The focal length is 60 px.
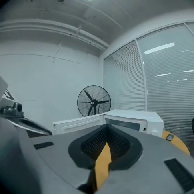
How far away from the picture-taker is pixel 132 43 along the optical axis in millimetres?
883

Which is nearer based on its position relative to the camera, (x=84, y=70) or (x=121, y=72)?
(x=121, y=72)

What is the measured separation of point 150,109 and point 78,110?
4.927 feet

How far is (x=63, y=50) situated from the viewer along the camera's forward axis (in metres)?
1.334

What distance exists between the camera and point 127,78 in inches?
40.74

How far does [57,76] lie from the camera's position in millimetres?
1298

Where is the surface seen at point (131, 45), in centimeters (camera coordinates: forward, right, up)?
(92.0, 70.3, 112.8)

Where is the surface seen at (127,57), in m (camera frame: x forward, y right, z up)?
(1.027, 0.616, 0.833)

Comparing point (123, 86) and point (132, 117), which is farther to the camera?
point (123, 86)

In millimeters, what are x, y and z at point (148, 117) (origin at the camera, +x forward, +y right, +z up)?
(301, 333, -140)

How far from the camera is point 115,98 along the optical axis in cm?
129.9

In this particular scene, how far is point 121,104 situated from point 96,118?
85.2 cm

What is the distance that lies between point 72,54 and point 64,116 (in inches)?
65.52

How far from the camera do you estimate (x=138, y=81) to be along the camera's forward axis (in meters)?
0.849

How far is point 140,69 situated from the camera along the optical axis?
2.684ft

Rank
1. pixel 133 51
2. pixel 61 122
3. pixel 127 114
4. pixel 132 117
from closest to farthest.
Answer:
pixel 61 122 < pixel 132 117 < pixel 127 114 < pixel 133 51

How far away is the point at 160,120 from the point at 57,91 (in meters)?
1.679

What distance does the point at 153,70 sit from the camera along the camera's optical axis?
2.045ft

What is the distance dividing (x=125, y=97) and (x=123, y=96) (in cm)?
5.6

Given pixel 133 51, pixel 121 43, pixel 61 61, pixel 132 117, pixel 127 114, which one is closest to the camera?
pixel 132 117

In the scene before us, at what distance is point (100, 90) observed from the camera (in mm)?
1298

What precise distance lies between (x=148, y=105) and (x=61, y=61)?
6.778 feet

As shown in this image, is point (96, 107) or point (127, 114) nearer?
point (127, 114)
